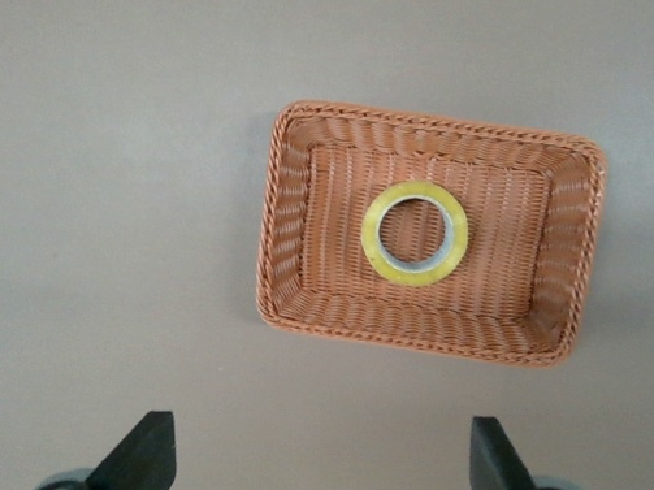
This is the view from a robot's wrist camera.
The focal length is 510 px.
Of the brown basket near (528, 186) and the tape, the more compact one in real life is the tape.
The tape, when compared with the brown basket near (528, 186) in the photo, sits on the left.
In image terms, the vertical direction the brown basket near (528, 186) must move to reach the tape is down.
